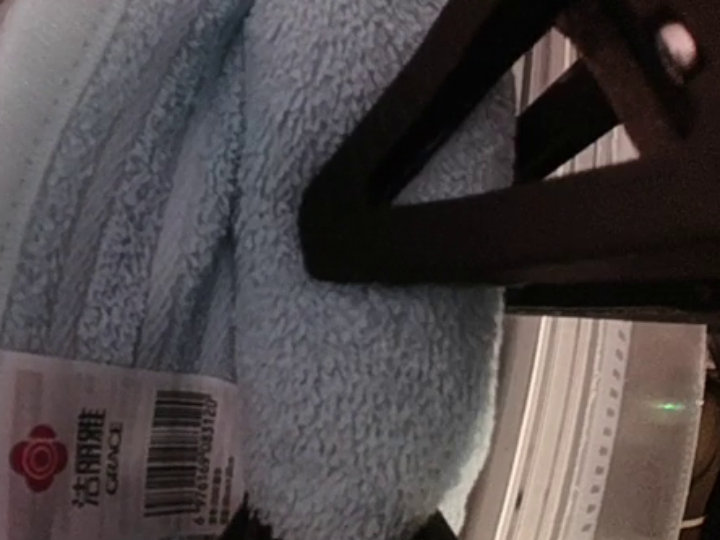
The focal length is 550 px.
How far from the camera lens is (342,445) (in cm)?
8.5

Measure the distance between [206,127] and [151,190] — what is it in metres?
0.02

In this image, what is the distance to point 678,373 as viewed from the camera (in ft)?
1.47

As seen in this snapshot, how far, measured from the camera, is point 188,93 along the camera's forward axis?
0.09 m

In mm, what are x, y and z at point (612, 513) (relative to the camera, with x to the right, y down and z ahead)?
(158, 153, 300)

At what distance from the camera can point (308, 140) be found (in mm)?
89

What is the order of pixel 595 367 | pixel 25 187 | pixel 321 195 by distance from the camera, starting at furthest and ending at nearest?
pixel 595 367 > pixel 321 195 > pixel 25 187

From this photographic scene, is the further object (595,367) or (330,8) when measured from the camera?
(595,367)

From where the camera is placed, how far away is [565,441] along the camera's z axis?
23.5 centimetres

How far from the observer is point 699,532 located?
745mm

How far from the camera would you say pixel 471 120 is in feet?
0.29

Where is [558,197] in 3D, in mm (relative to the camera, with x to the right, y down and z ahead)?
(25, -9, 65)

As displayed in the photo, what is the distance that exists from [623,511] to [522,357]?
0.671 feet

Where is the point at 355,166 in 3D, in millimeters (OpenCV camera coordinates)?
(-1, -16, 82)

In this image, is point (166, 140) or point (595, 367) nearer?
point (166, 140)

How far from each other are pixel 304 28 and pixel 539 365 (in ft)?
0.55

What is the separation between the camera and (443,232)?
74 mm

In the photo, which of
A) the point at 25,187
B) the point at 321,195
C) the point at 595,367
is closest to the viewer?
the point at 25,187

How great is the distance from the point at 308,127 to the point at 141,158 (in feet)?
0.09

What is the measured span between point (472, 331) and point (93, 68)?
0.237 feet

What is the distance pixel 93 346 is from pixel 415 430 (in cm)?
5.2

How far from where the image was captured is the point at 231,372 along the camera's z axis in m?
0.10

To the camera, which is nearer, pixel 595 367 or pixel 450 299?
pixel 450 299
